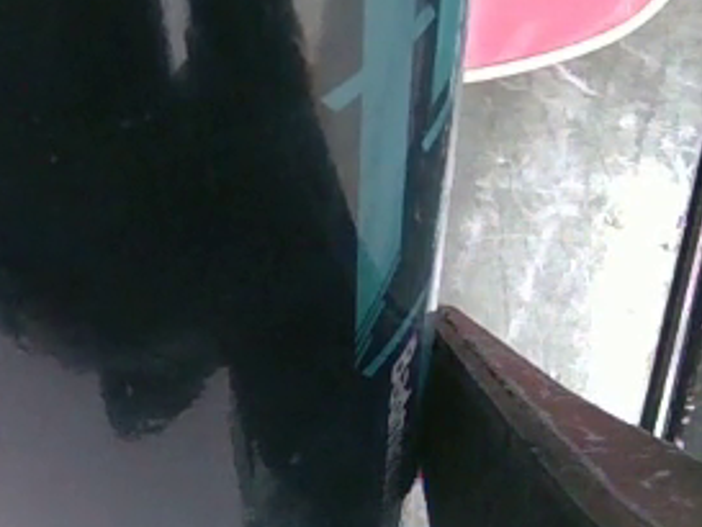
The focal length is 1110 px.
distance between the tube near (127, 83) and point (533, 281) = 9.4 in
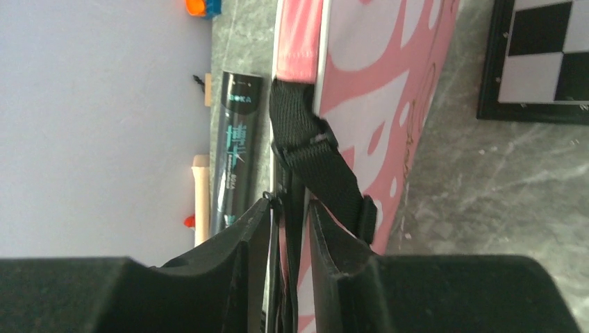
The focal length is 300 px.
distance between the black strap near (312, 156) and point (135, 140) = 25.3 in
